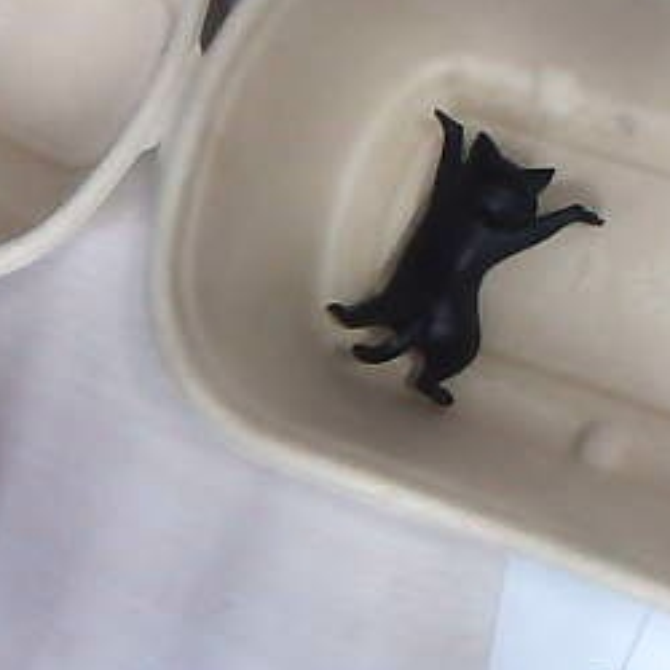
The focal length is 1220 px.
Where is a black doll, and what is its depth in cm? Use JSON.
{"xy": [448, 263], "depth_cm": 26.1}
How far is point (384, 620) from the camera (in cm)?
26.7
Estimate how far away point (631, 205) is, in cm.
27.2
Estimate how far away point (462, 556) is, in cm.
26.7
